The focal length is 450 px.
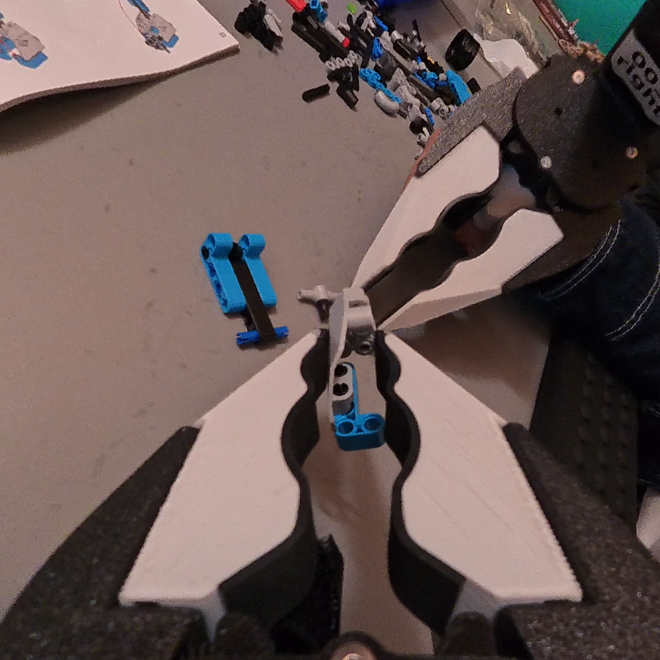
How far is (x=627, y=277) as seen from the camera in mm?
316

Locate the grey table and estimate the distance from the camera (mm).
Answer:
(26, 276), 158 mm

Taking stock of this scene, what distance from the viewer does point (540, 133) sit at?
0.218 metres

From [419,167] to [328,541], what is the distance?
17.0 cm

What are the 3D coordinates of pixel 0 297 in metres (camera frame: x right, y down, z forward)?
(-0.102, -0.009, 0.150)

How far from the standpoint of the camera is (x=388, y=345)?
4.81 inches

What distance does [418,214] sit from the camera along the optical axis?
0.709ft

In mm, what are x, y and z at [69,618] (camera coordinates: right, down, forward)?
(-35, 39, 59)

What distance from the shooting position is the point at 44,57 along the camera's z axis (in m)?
0.189

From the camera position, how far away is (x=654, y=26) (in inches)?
6.80

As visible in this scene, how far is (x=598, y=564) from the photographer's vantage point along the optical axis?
61 millimetres

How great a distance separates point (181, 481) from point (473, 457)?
0.054 metres

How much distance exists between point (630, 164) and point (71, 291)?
249 millimetres

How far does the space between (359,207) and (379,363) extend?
0.587 feet

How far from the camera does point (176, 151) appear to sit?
0.222 metres
